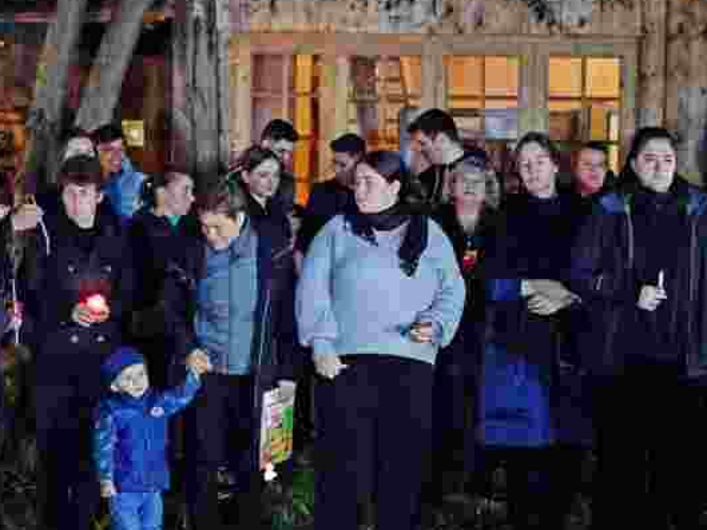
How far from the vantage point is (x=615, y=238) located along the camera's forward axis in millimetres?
6161

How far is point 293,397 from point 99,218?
1268mm

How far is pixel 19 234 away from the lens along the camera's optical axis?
7.10m

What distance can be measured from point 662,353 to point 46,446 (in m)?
2.89

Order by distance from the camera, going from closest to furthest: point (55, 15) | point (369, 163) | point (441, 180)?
1. point (369, 163)
2. point (441, 180)
3. point (55, 15)

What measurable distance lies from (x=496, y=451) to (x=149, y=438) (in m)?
1.95

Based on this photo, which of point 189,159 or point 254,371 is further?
point 189,159

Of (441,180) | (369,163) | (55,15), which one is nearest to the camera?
(369,163)

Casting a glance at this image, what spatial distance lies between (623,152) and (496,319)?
4391 mm

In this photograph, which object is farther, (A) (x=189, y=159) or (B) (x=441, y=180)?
(A) (x=189, y=159)

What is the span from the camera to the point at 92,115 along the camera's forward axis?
9809 millimetres

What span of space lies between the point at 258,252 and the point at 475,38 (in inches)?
182

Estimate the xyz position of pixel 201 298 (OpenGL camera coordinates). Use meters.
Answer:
(-0.70, -0.15, -6.49)

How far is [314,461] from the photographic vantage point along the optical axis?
6368mm

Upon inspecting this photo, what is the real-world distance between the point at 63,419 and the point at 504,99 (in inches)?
205

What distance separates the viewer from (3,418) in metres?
7.58

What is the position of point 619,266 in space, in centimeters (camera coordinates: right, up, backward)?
(117, -1, -615)

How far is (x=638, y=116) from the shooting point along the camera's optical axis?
34.2 feet

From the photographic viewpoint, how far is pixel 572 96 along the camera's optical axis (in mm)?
10627

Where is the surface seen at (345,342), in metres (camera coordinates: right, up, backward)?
(-0.04, -0.34, -6.23)

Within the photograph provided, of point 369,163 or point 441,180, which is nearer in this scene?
point 369,163

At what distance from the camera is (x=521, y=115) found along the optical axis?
10664 mm

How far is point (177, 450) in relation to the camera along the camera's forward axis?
21.9ft
